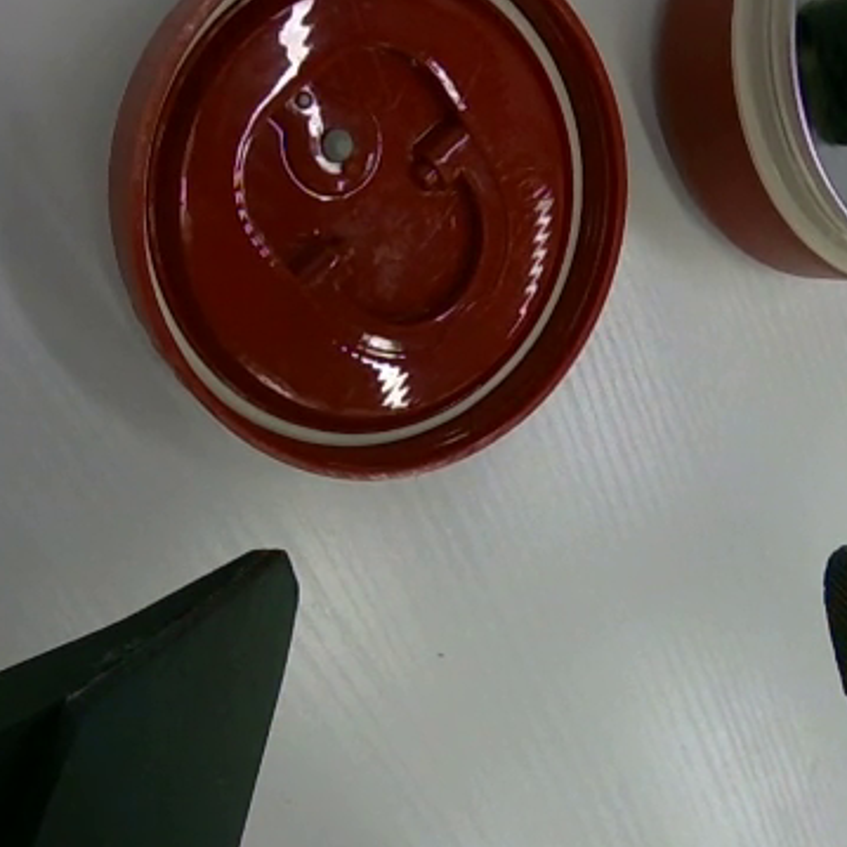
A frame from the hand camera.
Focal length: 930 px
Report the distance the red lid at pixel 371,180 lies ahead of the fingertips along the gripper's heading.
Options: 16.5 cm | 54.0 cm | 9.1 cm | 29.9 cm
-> 9.1 cm
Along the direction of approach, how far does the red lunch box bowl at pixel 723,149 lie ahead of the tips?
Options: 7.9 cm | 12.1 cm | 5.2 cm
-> 12.1 cm
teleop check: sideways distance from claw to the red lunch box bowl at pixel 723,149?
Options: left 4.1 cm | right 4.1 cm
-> right 4.1 cm
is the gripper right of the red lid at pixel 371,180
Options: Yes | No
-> Yes
